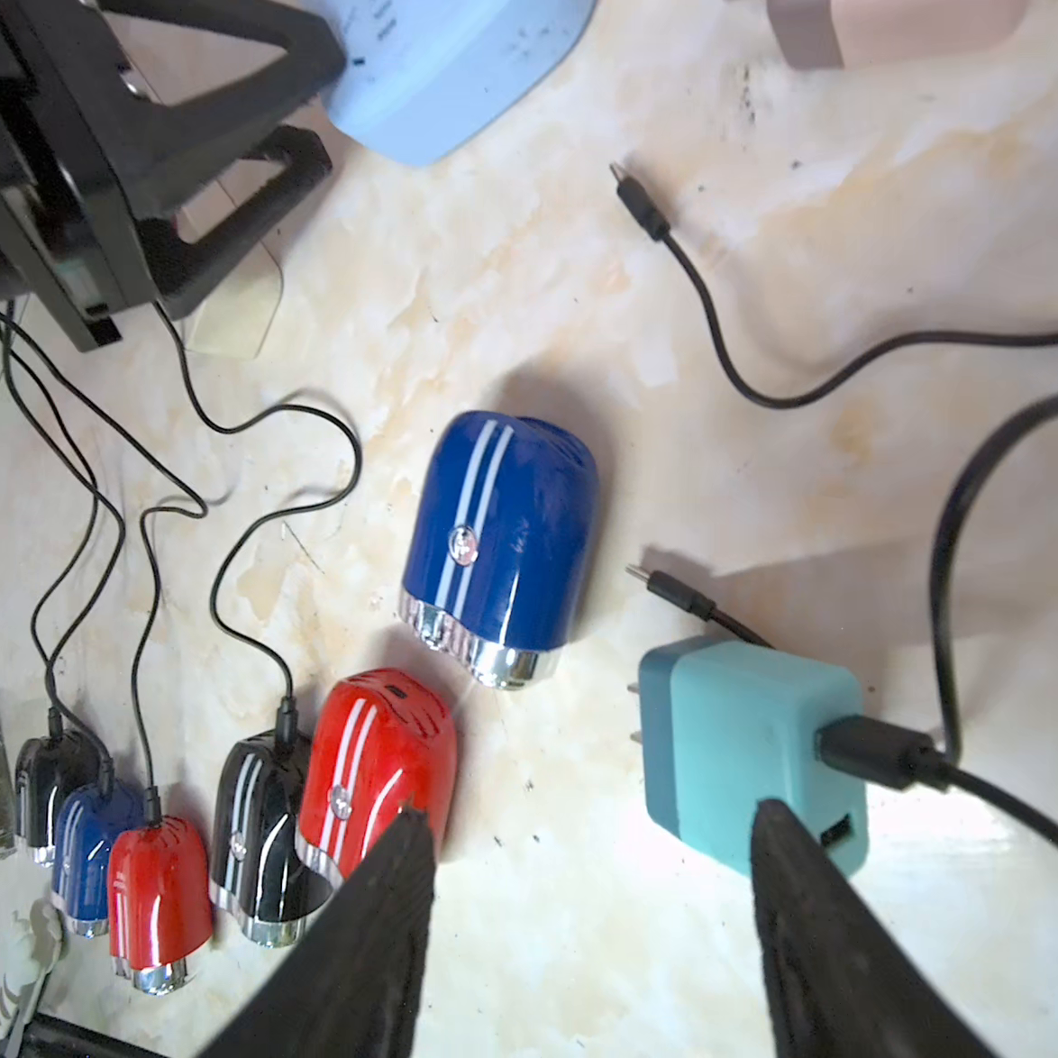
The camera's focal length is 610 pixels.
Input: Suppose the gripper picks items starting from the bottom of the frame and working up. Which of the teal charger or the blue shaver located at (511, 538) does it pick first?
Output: the teal charger
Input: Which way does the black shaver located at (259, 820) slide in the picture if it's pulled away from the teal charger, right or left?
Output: left
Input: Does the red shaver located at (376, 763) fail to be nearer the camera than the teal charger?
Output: yes
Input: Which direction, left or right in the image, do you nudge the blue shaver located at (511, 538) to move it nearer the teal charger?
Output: right
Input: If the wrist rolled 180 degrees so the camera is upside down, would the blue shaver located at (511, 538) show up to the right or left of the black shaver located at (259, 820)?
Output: left
